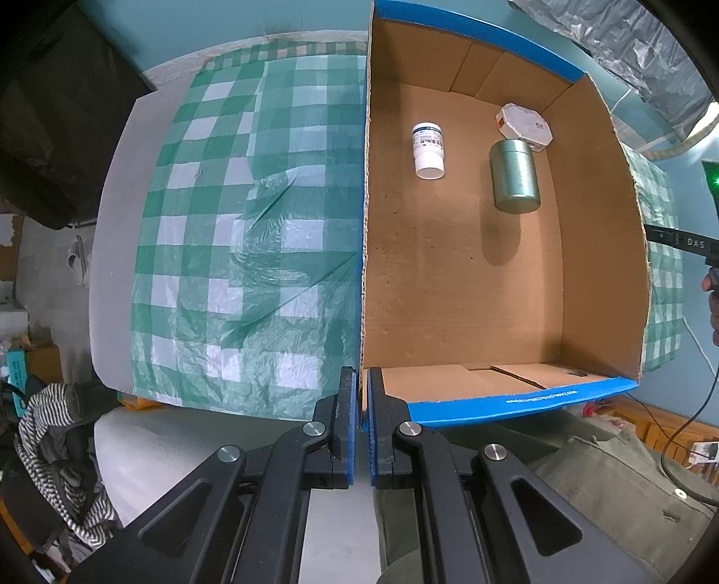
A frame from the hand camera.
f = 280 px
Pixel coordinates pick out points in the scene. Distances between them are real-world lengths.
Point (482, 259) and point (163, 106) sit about 0.42 meters from each other.
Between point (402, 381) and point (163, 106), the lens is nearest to point (402, 381).
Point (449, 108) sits 0.23 meters from the camera.
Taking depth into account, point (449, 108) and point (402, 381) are 0.28 meters apart.
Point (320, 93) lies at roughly 0.23 meters from the camera.
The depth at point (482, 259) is 0.23 meters.
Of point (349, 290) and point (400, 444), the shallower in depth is point (400, 444).
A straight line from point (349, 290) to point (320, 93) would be 0.21 meters long.
